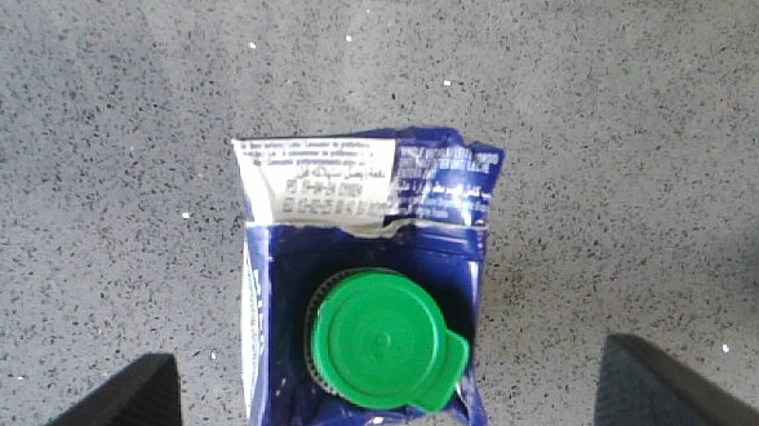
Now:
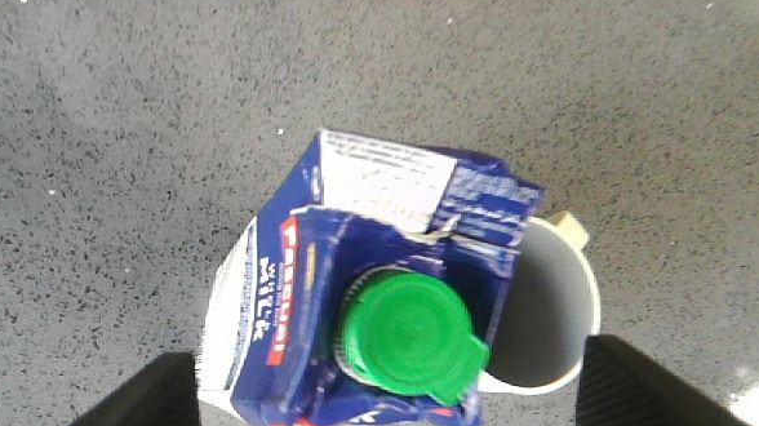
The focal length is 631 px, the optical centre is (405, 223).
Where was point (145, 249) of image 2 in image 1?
[642, 227]
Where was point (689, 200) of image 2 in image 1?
out of view
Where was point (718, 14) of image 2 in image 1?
out of view
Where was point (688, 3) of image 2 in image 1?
out of view
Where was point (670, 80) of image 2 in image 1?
out of view
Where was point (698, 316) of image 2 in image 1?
out of view
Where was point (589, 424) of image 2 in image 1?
on the gripper
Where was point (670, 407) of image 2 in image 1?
on the gripper
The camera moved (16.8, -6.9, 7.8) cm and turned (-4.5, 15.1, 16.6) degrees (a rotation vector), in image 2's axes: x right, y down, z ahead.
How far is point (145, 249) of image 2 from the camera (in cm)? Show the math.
Match in image 1: (642, 227)
Lens distortion: small
Corrected for the turn = (642, 227) rotated by (4.5, -15.1, -16.6) degrees = (453, 138)
Shift in x = 453 - 145 = 308 px
Pixels from centre = 453 - 405 = 48 px
Depth = (focal length × move right - pixels from centre × move ahead) / shift = (631 × 16.8 - 48 × 7.8) / 308 = (10600.8 - 374.4) / 308 = 10226.4 / 308 = 33.2 cm
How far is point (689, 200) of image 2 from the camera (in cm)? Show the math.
Match in image 1: out of view, so can't triangulate
Depth by eye ≈ 47.3 cm
